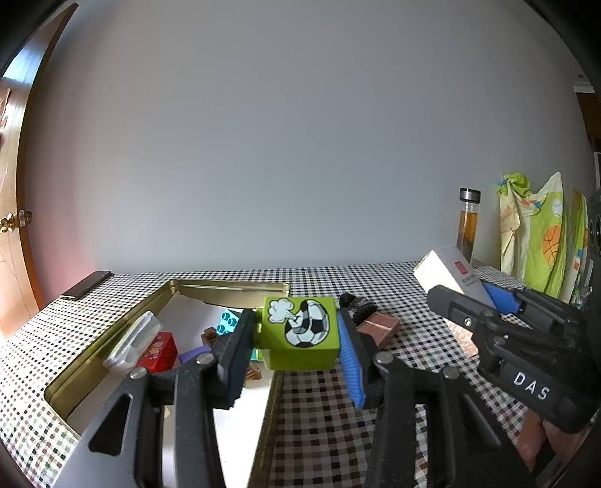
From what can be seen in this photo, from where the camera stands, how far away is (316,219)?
1.665 ft

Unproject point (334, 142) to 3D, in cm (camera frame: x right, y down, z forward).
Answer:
(9.0, -25.2, 46.0)

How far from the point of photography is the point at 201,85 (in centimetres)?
38.9

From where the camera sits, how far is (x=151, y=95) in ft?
1.235

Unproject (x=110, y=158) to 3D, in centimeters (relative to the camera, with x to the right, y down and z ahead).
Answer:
(-47.2, -25.1, 40.8)

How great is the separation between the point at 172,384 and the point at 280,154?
47.4 centimetres

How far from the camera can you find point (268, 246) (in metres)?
0.514

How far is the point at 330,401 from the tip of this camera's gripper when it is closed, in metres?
0.114

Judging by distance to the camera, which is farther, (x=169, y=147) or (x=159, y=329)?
(x=169, y=147)

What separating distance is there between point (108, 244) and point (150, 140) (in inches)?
11.61

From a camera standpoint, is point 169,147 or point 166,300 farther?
point 169,147

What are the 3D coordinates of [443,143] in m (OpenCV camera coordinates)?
(0.407, -0.307, 0.475)

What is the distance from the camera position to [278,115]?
431mm

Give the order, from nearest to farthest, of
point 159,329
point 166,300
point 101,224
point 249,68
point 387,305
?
1. point 159,329
2. point 166,300
3. point 387,305
4. point 249,68
5. point 101,224

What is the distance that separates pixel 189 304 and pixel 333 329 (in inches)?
10.98

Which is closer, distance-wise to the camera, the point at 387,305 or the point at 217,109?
the point at 387,305

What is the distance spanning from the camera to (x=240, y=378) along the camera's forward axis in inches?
3.12

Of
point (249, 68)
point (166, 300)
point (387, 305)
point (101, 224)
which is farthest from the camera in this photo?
point (101, 224)

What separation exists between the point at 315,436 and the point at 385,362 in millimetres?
128

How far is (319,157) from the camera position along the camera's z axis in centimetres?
46.8

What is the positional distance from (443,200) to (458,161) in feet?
0.440

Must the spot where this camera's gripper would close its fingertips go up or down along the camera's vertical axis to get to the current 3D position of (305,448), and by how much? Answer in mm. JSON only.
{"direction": "down", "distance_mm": 113}

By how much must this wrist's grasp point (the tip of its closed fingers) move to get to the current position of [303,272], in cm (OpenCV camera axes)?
(2.1, 0.2, 36.2)

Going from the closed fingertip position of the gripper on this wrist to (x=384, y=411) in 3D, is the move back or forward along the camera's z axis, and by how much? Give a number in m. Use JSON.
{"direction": "back", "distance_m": 0.078}

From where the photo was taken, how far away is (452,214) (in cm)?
53.6

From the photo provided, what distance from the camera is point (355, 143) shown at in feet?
1.521

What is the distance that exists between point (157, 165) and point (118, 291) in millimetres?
295
